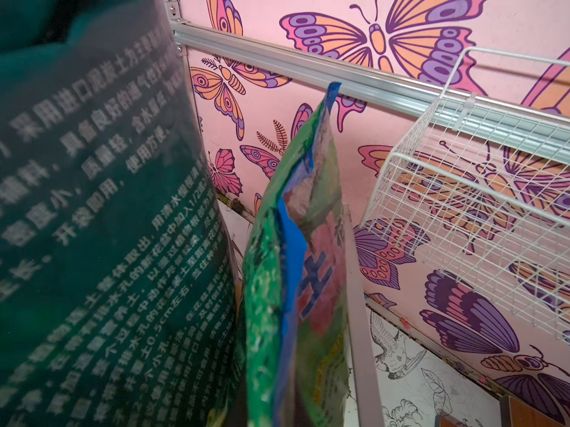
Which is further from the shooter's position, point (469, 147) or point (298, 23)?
point (298, 23)

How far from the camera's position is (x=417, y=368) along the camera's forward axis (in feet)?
1.532

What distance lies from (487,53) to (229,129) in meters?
0.454

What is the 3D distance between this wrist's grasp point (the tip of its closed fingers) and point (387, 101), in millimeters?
312

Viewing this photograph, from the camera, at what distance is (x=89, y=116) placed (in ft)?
0.186

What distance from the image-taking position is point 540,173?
0.961 feet

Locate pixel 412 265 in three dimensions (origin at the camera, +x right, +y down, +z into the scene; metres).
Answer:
(0.232, 0.090, 0.460)

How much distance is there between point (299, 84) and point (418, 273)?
1.242 ft

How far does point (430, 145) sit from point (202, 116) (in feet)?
1.644

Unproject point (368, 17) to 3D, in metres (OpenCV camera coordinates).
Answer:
(0.102, -0.227, 0.303)

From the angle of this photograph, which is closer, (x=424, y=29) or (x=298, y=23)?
(x=424, y=29)

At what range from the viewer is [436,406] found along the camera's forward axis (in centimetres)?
43.2

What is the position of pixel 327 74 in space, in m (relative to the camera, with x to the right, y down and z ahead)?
(0.059, -0.184, 0.341)

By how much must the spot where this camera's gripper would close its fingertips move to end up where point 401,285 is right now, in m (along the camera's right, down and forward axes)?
(0.236, 0.085, 0.401)

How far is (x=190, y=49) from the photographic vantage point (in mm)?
497

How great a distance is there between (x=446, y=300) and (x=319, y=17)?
48.1 cm

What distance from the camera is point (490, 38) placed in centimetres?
25.7

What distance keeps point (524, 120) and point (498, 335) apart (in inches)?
13.66

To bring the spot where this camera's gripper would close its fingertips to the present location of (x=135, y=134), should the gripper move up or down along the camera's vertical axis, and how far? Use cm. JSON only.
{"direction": "up", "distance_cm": 7.1}

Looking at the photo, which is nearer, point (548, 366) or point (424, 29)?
point (424, 29)

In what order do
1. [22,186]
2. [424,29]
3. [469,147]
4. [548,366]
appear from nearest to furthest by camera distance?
[22,186], [424,29], [469,147], [548,366]

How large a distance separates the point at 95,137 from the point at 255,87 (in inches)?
17.44

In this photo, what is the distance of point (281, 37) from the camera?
37.4 cm

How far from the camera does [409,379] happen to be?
0.454 m

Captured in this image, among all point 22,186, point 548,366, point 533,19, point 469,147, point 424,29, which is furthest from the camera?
point 548,366

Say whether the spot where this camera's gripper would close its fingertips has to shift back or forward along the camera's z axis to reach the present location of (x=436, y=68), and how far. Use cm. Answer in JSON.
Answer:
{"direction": "forward", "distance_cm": 19.5}

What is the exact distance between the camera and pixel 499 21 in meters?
0.247
